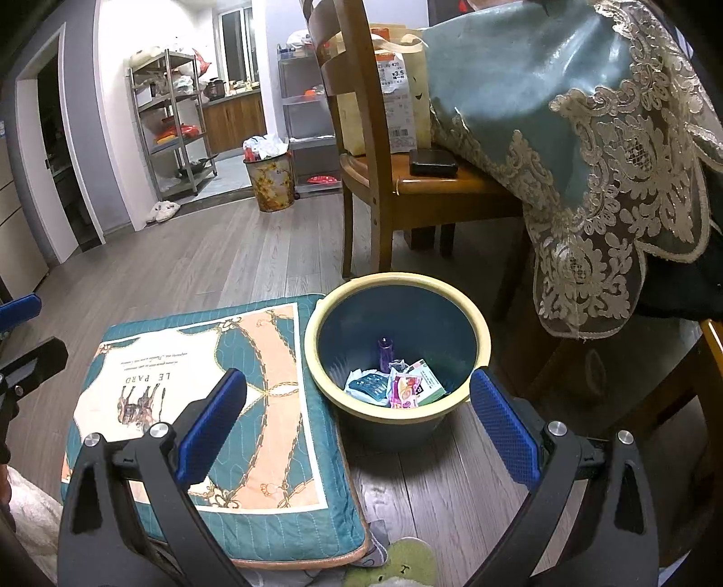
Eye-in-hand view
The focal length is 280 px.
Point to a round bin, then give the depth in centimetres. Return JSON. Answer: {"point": [481, 332], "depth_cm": 36.9}
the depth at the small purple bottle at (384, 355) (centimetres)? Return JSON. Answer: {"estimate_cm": 54.6}
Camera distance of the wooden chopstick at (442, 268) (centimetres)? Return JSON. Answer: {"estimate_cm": null}
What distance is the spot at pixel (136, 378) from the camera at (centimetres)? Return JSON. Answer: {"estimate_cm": 36.4}
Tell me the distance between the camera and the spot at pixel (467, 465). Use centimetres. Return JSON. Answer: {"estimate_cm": 44.9}
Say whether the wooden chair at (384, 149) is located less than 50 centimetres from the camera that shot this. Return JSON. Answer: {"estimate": true}
